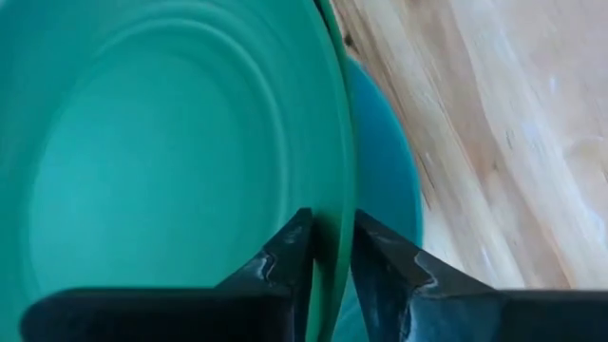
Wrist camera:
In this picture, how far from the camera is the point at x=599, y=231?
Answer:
0.169 m
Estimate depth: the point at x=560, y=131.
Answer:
0.169 m
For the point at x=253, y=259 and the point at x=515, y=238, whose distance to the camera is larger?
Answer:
the point at x=515, y=238
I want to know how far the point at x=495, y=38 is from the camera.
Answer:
0.175 m
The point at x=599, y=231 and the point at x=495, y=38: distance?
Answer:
0.122 m
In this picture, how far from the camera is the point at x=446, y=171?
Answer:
0.196 m
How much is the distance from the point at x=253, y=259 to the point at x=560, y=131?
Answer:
0.189 m
